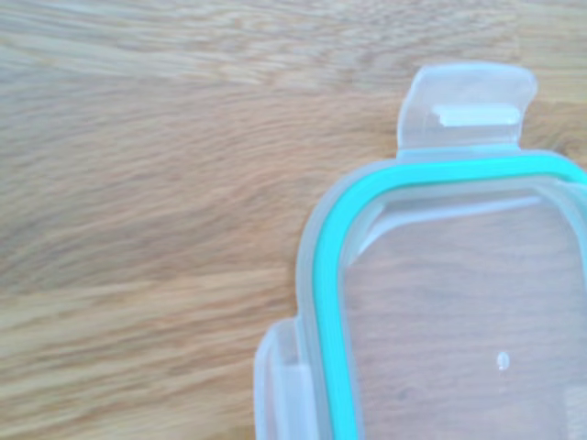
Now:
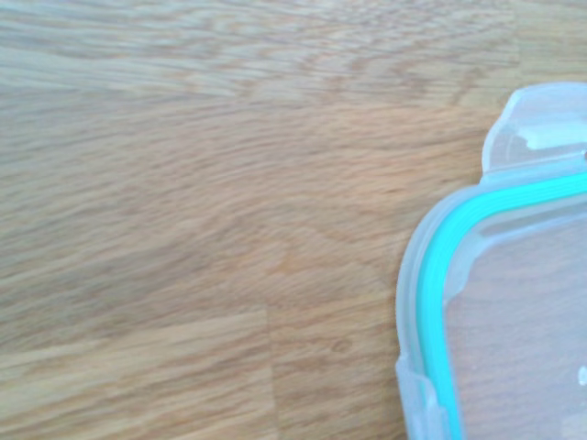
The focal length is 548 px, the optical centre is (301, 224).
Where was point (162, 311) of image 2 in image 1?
[200, 261]
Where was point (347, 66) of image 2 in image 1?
[357, 59]
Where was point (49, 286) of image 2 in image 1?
[110, 236]
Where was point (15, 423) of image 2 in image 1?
[82, 345]
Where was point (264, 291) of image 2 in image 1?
[285, 250]
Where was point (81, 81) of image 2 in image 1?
[135, 70]
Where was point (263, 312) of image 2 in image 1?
[284, 267]
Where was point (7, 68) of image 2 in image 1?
[78, 58]
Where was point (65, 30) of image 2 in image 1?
[123, 28]
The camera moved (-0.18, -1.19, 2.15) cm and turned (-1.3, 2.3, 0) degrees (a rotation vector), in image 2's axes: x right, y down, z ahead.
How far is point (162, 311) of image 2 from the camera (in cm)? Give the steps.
Match in image 1: (200, 261)
Lens distortion: small
Without the rotation = (200, 261) rotated by (1.3, -2.3, 0) degrees = (177, 249)
Disparity in y = 249 − 311 = -62 px
Pixels from centre = 249 − 224 = 25 px
Depth = (focal length × move down − pixels from centre × move ahead) / disparity = (548 × (-1.19) − 25 × 2.15) / (-62) = (-652.12 − 53.75) / (-62) = -705.87 / (-62) = 11.4 cm
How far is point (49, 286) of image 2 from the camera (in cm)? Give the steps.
Match in image 1: (110, 236)
Lens distortion: small
Without the rotation = (110, 236) rotated by (1.3, -2.3, 0) degrees = (85, 224)
Disparity in y = 224 − 286 = -62 px
Pixels from centre = 224 − 224 = 0 px
Depth = (focal length × move down − pixels from centre × move ahead) / disparity = (548 × (-1.19) − 0 × 2.15) / (-62) = (-652.12 − 0) / (-62) = -652.12 / (-62) = 10.5 cm
